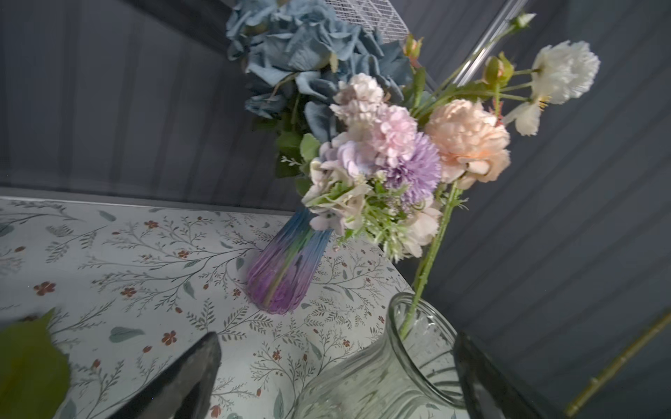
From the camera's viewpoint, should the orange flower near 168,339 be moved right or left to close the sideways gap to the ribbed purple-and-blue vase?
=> right
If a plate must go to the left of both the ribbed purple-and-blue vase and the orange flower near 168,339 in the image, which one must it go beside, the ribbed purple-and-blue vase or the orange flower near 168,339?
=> the orange flower
